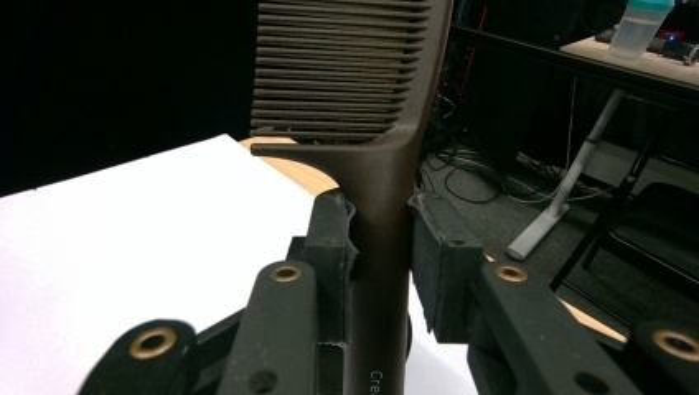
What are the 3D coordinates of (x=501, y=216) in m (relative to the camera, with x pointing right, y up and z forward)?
(0.657, -0.084, 1.535)

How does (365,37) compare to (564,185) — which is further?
(564,185)

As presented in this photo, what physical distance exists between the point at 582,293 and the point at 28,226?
141.9cm

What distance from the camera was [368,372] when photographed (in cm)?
9.3

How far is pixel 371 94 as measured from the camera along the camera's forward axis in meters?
0.08

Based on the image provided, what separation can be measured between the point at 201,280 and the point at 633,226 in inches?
38.06

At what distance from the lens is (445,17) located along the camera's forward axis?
8.2 centimetres

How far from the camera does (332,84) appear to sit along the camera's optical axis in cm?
8.3

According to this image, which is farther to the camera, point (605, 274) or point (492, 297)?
point (605, 274)

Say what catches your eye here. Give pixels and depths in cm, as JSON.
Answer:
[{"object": "comb", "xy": [361, 91], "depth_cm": 8.3}]

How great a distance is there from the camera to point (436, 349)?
11.66 inches

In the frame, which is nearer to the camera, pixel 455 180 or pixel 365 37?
pixel 365 37

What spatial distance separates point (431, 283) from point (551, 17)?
60.81 inches

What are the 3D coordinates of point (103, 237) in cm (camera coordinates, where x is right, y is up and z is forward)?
(-25.0, -4.2, 36.1)

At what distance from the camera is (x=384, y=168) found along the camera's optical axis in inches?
3.24

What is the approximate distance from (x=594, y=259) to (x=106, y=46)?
5.252 feet

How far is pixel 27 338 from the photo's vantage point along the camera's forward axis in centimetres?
27.2

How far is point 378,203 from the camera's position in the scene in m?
0.09
